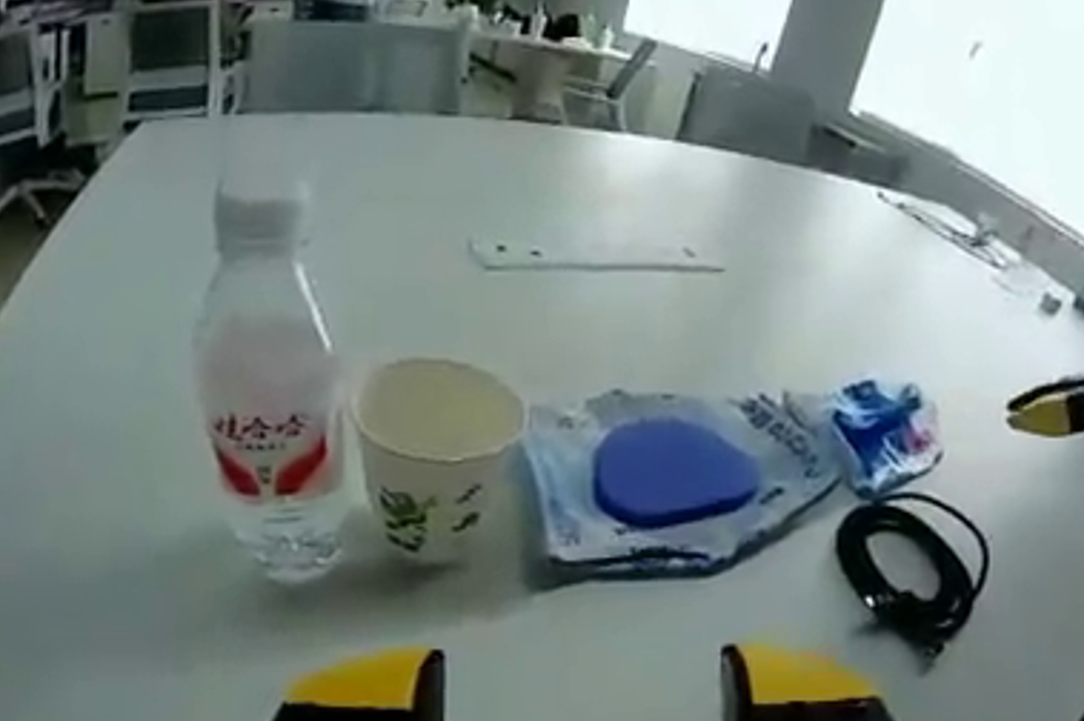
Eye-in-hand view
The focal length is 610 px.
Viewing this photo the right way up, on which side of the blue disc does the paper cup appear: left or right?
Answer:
left
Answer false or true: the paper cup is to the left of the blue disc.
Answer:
true
